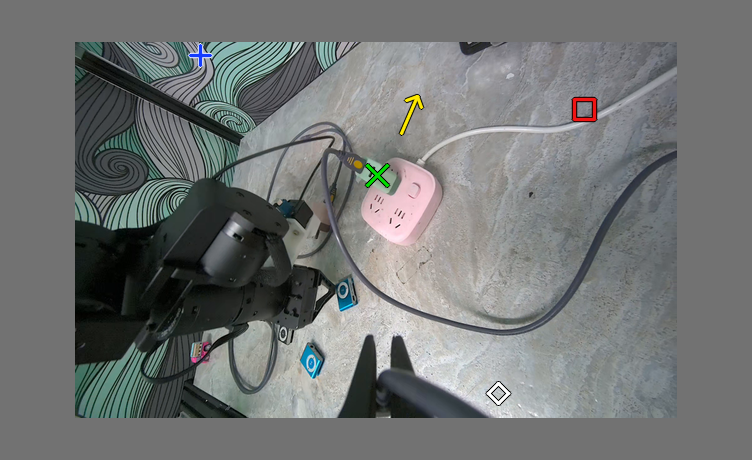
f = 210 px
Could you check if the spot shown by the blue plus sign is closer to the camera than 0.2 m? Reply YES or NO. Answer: NO
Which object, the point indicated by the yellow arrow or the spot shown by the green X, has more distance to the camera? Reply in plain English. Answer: Of the point indicated by the yellow arrow and the spot shown by the green X, the one sitting further away is the point indicated by the yellow arrow.
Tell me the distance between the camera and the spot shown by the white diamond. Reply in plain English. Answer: The spot shown by the white diamond appears at a camera distance of 0.204 m.
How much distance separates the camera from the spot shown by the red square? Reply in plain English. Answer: The range from the camera to the spot shown by the red square is 0.219 m.
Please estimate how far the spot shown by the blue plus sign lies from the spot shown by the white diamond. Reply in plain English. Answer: The direct distance between the spot shown by the blue plus sign and the spot shown by the white diamond works out to 0.853 m.
